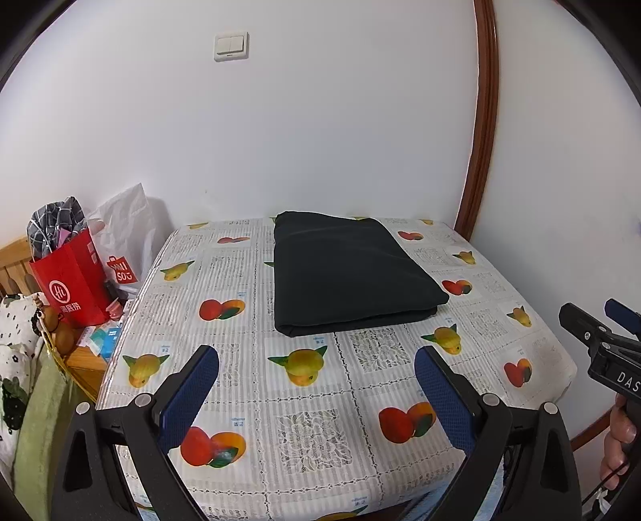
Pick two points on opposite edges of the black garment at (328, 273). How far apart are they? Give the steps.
Physical size ≈ 26.9 cm
Endpoints: (274, 274), (426, 273)
Size in the image = sqrt((426 - 274)^2 + (274 - 273)^2) = 152 px
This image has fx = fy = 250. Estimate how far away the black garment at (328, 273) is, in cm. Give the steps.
Distance = focal length * physical size / size in the image = 250 * 26.9 / 152 = 44.2 cm
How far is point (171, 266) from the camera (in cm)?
48.8
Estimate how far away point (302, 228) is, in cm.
56.2
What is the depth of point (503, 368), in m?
0.285
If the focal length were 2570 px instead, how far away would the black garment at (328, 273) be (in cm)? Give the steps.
Distance = focal length * physical size / size in the image = 2570 * 26.9 / 152 = 454.8 cm
